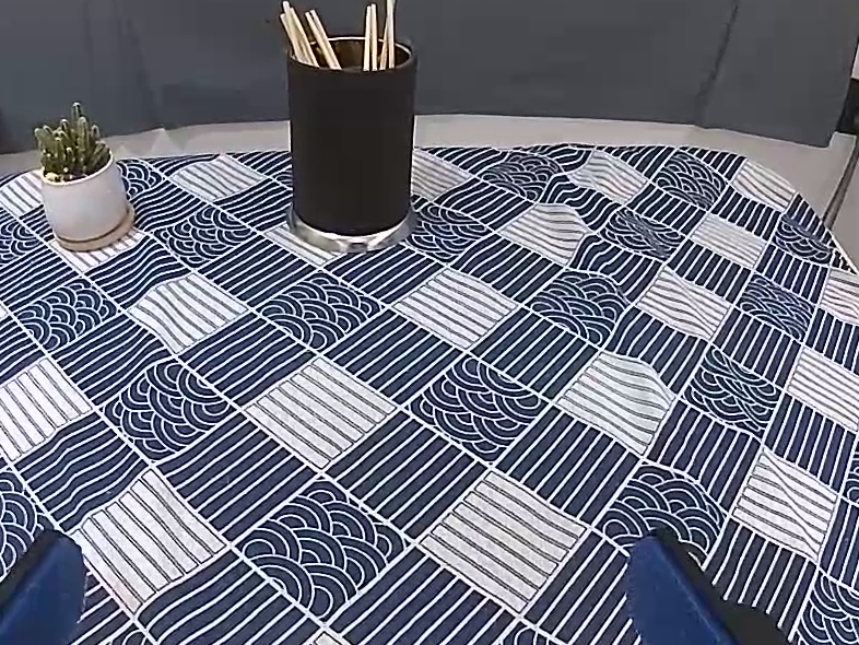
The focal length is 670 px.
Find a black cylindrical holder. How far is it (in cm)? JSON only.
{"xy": [352, 141], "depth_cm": 51.2}
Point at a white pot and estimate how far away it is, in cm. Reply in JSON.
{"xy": [82, 188], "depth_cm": 54.0}
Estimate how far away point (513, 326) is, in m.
0.506
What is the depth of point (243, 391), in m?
0.458
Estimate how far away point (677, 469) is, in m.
0.399
